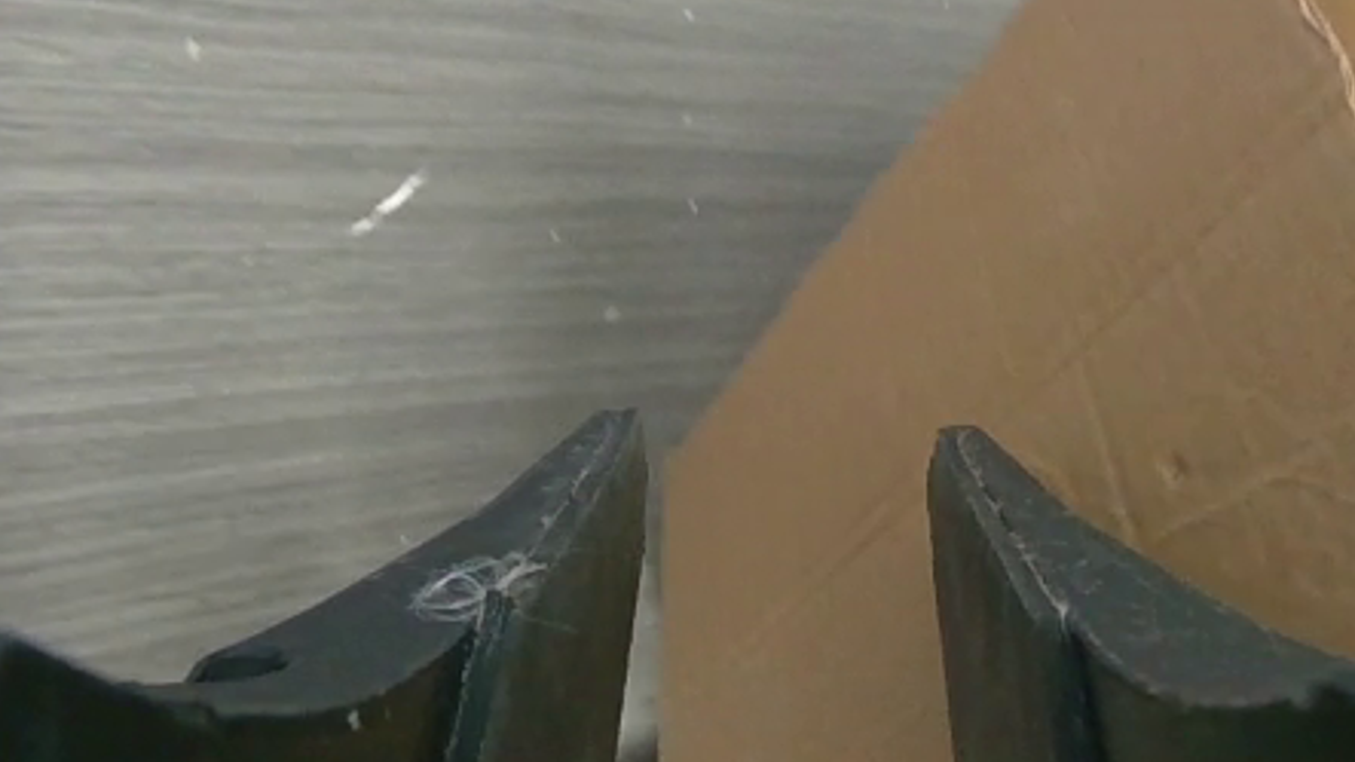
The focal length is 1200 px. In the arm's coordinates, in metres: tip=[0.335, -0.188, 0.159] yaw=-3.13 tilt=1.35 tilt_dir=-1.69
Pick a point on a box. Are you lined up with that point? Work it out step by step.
Box: pixel (1319, 74)
Spot straight below the gripper: (441, 609)
Offset right in the image ~ 0.039 m
Offset up in the image ~ 0.035 m
Image right, in the arm's axes = (cos(yaw), sin(yaw)) = (cos(-3.13), sin(-3.13)) = (-1.000, -0.012)
Image up, in the arm's axes = (-sin(yaw), cos(yaw)) = (0.012, -1.000)
Move = offset right * image right + offset up * image up = 0.039 * (-1.000, -0.012) + 0.035 * (0.012, -1.000) = (-0.039, -0.035) m
New position = tip + move = (0.335, -0.188) + (-0.039, -0.035) = (0.296, -0.223) m
Distance to move = sqrt((-0.039)**2 + (-0.035)**2) = 0.052 m
Lined up (within 0.02 m)? 0.052 >= 0.02, so no
